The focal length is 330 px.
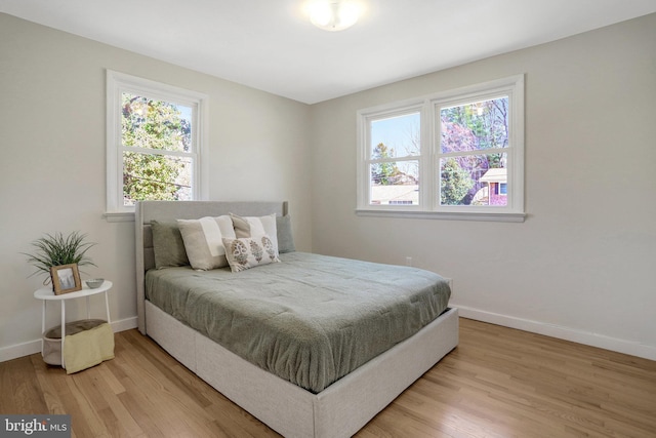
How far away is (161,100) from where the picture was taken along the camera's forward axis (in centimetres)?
320

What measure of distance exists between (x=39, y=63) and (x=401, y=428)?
11.4ft

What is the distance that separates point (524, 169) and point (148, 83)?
3486 mm

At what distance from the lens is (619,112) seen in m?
2.49

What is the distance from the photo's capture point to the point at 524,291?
116 inches

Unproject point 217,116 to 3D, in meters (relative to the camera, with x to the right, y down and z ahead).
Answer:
(-1.19, -1.11, 3.56)

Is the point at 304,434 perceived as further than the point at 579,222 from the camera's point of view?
No

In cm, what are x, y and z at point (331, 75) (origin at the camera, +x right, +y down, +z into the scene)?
(4, -153, 353)

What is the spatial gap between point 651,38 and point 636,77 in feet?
0.88

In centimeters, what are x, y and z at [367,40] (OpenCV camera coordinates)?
(33, -149, 275)

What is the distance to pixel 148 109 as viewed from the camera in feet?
10.3

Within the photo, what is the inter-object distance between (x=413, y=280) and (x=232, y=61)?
2.59 meters

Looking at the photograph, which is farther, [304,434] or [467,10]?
[467,10]

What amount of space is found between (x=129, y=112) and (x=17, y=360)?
2.13 m

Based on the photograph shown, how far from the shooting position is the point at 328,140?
4418 millimetres

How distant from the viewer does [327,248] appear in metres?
4.46

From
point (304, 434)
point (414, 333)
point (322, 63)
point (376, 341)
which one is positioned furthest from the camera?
point (322, 63)

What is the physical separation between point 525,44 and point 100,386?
407cm

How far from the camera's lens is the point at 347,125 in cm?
419

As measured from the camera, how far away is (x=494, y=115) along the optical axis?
3.16 meters

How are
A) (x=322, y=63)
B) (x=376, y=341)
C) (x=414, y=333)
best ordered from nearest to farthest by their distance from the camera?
(x=376, y=341) → (x=414, y=333) → (x=322, y=63)

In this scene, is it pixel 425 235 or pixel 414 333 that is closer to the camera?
pixel 414 333

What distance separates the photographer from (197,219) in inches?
124
